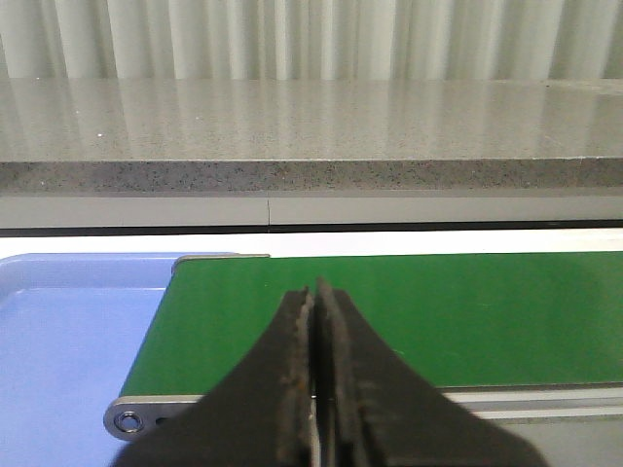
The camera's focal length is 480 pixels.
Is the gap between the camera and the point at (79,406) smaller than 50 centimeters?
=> Yes.
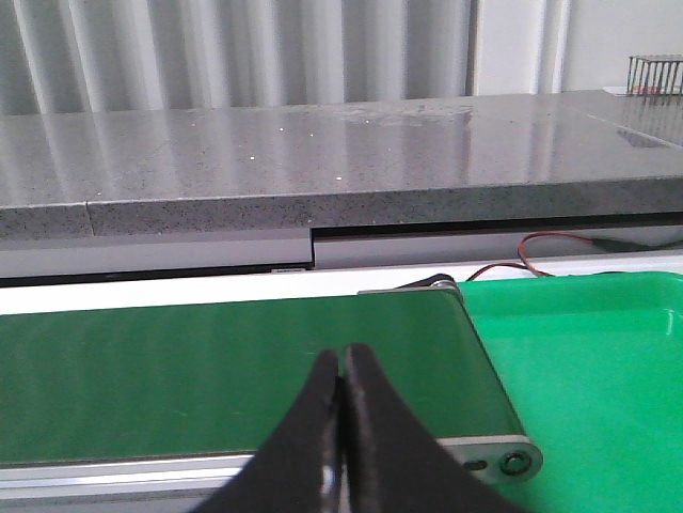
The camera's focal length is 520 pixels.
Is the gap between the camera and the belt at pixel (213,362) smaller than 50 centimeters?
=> Yes.
